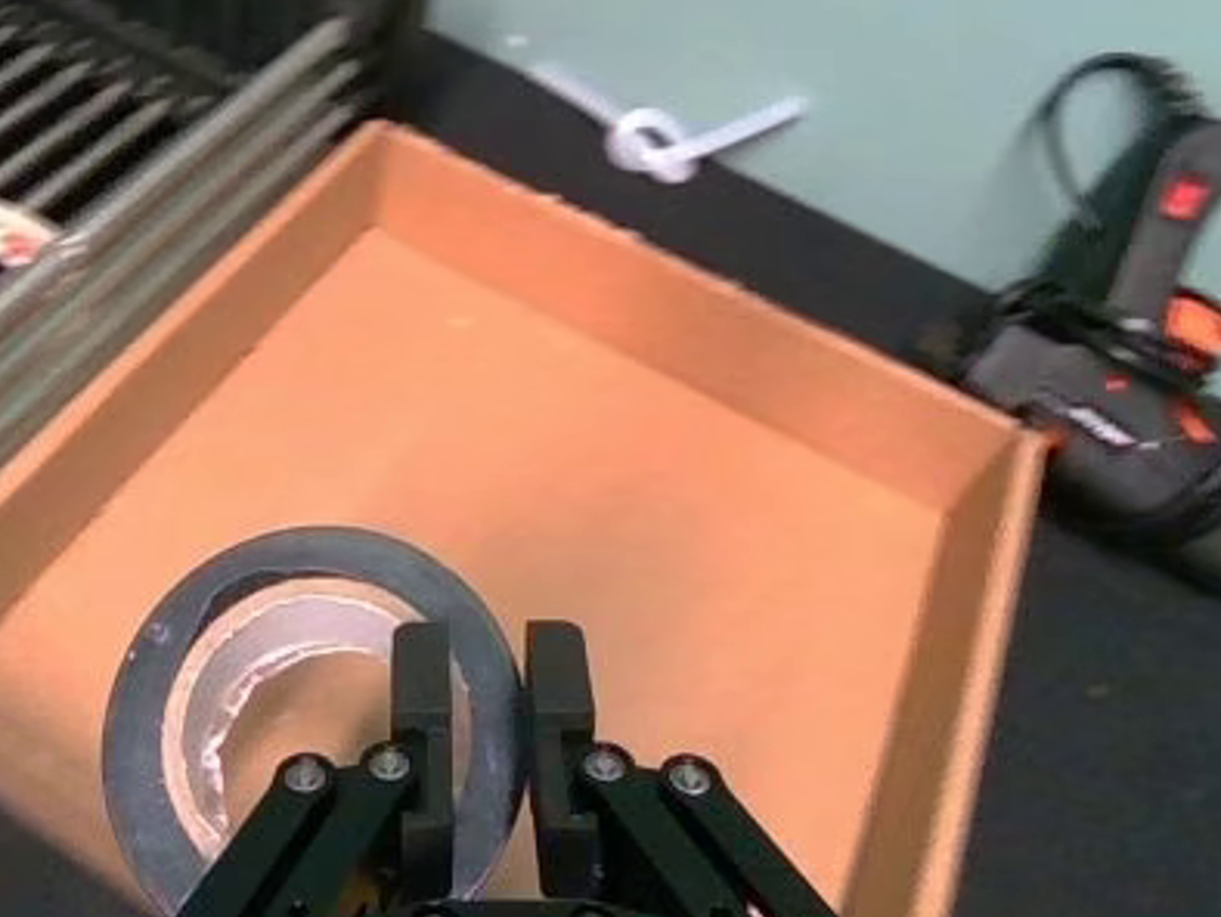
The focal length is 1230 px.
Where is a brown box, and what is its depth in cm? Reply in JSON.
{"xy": [779, 525], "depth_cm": 32.6}
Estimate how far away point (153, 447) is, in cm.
30.7
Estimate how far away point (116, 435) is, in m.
0.28
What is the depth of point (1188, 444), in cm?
32.3
